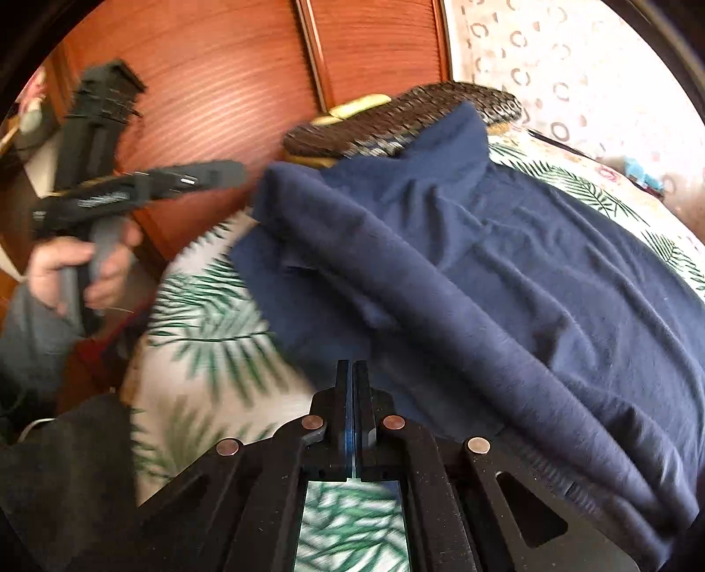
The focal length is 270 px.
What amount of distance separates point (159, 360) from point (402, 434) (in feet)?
0.69

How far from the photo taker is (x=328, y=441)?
0.07 m

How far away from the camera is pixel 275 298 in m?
0.21

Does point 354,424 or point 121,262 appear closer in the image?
point 354,424

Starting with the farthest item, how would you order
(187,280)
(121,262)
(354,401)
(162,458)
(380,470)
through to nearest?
1. (187,280)
2. (121,262)
3. (162,458)
4. (354,401)
5. (380,470)

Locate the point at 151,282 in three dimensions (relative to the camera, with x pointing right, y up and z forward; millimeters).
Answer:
(-710, 58, 765)

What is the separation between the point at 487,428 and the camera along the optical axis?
0.369ft

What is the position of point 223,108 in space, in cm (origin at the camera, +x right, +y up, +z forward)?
(-35.2, 51.7, 54.0)

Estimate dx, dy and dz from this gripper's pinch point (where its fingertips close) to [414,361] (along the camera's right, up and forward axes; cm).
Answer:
(3.4, 0.1, 1.8)

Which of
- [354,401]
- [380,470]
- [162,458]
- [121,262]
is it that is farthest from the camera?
[121,262]

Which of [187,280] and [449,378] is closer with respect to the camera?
[449,378]

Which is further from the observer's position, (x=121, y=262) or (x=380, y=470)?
(x=121, y=262)

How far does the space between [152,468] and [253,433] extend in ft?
0.30

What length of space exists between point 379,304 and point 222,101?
2.431 ft

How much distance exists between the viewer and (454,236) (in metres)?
0.20

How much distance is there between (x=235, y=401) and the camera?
0.15 m

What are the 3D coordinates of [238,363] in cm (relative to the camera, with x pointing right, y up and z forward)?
(-8.0, -4.5, 17.5)

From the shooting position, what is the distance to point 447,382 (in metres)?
0.13

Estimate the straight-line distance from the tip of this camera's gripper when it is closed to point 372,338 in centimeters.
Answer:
4.0

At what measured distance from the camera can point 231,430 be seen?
14.1 centimetres

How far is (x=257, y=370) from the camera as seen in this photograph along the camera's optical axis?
170 mm

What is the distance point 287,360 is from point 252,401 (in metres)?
0.04

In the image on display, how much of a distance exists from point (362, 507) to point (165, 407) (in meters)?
0.15

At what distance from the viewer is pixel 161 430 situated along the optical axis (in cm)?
14.2

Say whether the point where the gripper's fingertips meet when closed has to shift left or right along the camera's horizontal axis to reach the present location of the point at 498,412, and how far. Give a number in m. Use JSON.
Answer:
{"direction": "right", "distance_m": 0.072}

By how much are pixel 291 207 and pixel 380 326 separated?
4.73 inches

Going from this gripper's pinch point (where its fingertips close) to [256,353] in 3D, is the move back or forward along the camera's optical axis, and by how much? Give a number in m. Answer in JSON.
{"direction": "forward", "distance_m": 0.050}
